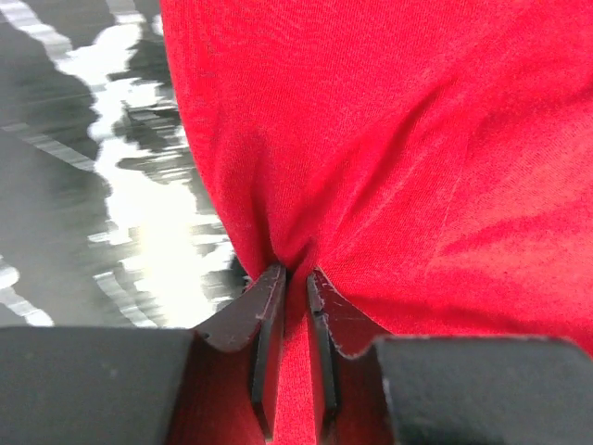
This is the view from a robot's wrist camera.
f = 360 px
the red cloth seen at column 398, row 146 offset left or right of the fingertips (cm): right 3.8
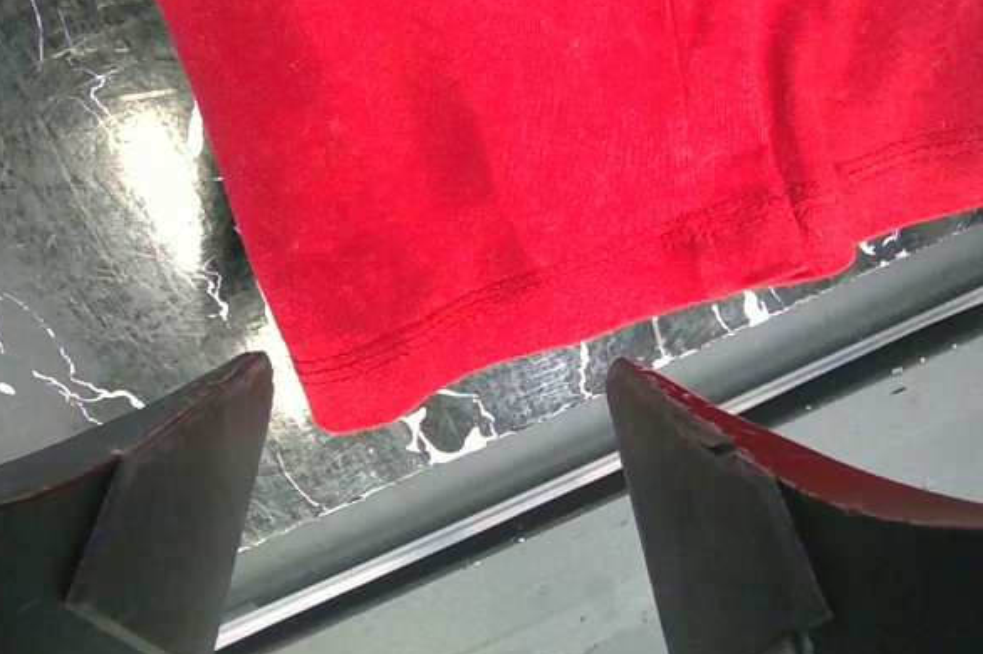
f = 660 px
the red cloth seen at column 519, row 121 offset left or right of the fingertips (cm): right 2.0
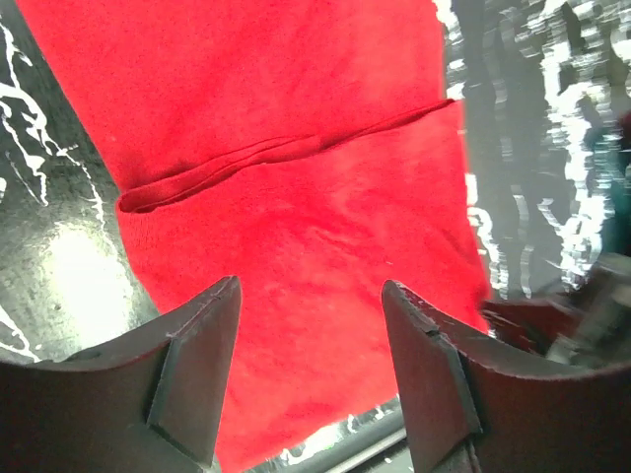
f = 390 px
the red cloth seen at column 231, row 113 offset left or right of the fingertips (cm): left 5.0
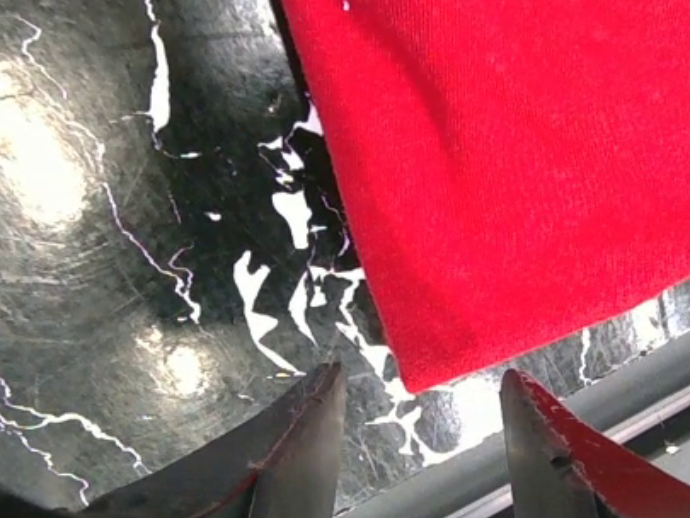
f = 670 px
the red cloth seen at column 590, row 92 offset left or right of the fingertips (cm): right 3.6
